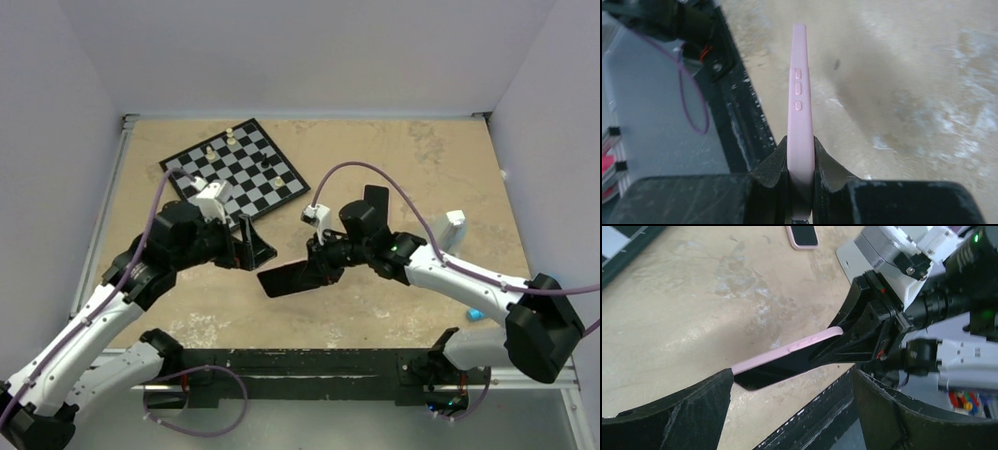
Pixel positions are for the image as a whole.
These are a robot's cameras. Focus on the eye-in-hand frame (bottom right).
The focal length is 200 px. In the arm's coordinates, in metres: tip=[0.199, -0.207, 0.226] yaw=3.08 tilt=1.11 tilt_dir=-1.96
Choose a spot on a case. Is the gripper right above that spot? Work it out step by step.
Case: at (789, 359)
Where the gripper would land: (750, 373)
Error right in the picture: about 0.040 m
Error up in the picture: about 0.016 m
Picture right, in the arm's axes = (cos(yaw), sin(yaw)) = (cos(3.08), sin(3.08)) = (-0.998, 0.062)
Picture up, in the arm's axes = (-sin(yaw), cos(yaw)) = (-0.062, -0.998)
Move = error right * picture right + error up * picture up = 0.040 * (-0.998, 0.062) + 0.016 * (-0.062, -0.998) = (-0.041, -0.013) m
Goal = tip + move = (0.199, -0.207) + (-0.041, -0.013) = (0.158, -0.220) m
Distance to move = sqrt((-0.041)^2 + (-0.013)^2) = 0.043 m
Lined up (within 0.02 m)? 0.043 >= 0.02, so no
